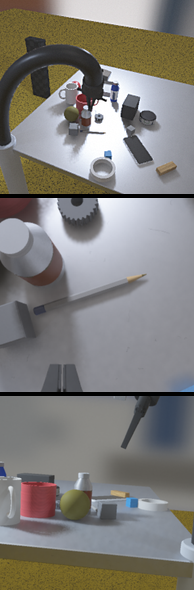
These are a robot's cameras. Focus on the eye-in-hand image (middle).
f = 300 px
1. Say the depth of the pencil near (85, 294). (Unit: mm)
328 mm
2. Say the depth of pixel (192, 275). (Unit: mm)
332 mm
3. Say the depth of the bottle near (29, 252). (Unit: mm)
249 mm
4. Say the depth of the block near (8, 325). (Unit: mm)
297 mm
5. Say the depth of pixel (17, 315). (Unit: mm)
297 mm
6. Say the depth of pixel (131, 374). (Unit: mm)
321 mm
